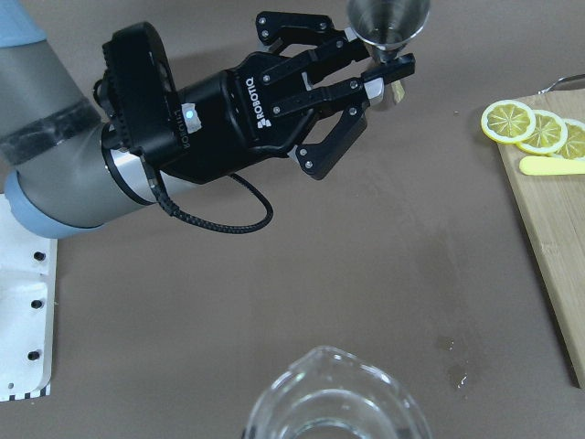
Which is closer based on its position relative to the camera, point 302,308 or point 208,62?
point 302,308

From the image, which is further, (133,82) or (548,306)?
(548,306)

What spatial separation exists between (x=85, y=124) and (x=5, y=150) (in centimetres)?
5.6

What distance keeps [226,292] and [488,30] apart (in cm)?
48.5

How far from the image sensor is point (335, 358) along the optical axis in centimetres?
46.0

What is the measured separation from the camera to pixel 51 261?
0.534 metres

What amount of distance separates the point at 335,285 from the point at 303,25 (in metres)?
0.284

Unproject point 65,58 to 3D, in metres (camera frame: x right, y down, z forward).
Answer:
(-0.350, -0.245, 0.646)

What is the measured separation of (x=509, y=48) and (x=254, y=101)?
421 millimetres

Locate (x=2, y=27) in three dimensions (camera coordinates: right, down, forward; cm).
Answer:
(-18.8, -12.3, 27.1)

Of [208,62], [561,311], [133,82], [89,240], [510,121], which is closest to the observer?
[133,82]

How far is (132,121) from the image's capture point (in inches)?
10.38

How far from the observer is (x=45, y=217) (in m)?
0.327

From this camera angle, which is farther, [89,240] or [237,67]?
[89,240]

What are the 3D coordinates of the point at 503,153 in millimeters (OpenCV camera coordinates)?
(247, -77, 498)

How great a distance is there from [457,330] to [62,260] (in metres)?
0.485

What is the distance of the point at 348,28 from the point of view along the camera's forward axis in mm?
299

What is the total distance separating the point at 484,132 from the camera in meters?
0.500

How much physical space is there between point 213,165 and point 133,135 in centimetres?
6.3

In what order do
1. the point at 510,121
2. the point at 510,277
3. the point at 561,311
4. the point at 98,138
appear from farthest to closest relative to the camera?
the point at 510,121
the point at 510,277
the point at 561,311
the point at 98,138

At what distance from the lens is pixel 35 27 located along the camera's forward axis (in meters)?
0.292

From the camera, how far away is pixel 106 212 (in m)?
0.331

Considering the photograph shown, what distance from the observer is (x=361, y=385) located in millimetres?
444
